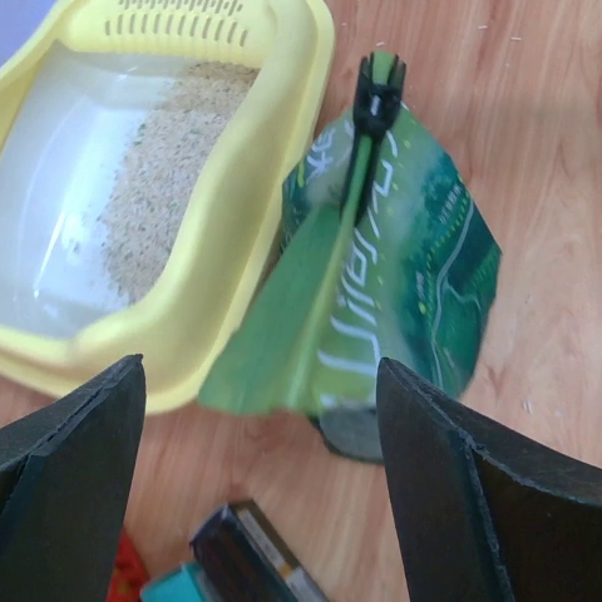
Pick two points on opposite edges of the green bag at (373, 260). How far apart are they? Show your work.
Physical size ≈ 13.6 cm
Endpoints: (282, 224), (489, 307)
Size in the image = √((489 - 282)² + (307 - 224)²) = 223 px
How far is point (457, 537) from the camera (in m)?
0.088
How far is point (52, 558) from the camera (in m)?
0.084
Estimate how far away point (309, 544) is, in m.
0.396
